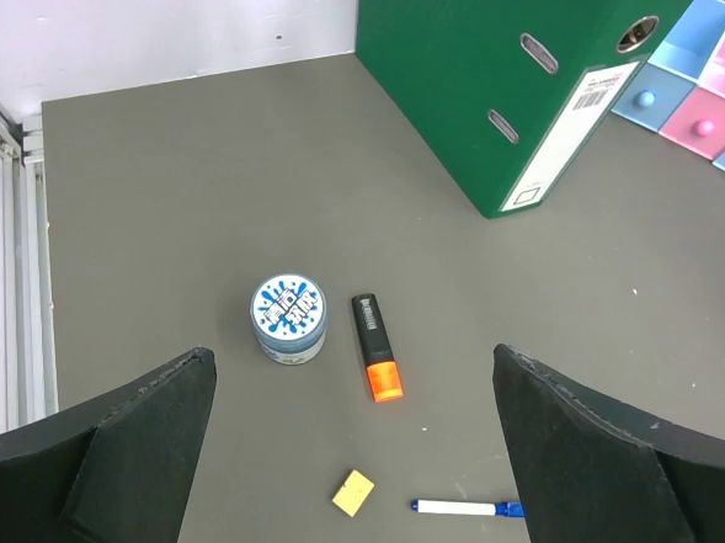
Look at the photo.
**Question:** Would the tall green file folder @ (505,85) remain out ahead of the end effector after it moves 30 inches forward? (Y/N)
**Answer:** N

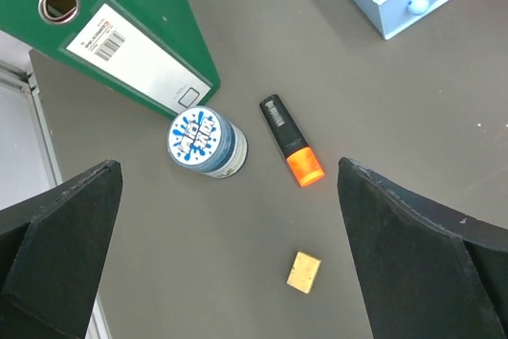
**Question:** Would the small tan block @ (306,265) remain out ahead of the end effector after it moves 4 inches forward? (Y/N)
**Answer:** N

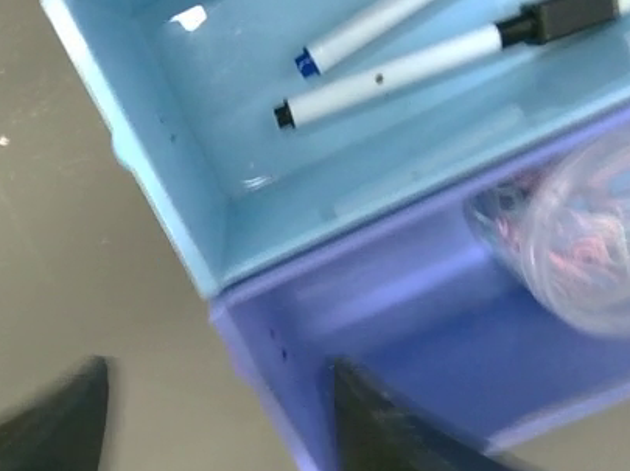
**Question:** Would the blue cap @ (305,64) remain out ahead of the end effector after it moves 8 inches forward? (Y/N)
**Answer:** N

